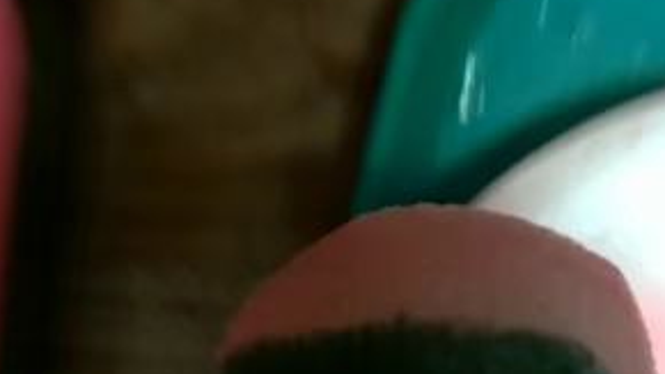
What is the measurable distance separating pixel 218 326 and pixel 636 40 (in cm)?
10.3

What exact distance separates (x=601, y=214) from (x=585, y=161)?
0.01 m

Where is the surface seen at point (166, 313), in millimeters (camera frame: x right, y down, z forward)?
(-34, 27, 161)

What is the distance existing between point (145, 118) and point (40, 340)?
5.2 cm

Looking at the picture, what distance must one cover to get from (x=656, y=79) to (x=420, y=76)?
0.05 meters

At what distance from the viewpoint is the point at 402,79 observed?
14.4 centimetres

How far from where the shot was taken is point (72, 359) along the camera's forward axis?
164mm

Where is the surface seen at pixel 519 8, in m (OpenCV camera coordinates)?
(0.036, -0.034, 0.141)

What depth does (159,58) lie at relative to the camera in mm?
151

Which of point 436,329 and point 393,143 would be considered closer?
point 436,329

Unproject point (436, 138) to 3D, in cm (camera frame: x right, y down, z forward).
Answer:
(2.1, -0.9, 14.7)

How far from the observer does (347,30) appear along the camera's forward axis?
14.8 centimetres

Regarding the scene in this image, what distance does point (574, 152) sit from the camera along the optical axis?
0.15m

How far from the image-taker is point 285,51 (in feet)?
0.49

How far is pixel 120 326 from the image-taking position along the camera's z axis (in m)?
0.16

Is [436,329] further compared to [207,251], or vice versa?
[207,251]

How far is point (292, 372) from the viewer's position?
83 millimetres

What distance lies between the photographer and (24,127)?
15.3 centimetres

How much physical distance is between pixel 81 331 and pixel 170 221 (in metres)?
0.03

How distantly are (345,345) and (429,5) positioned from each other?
81 mm
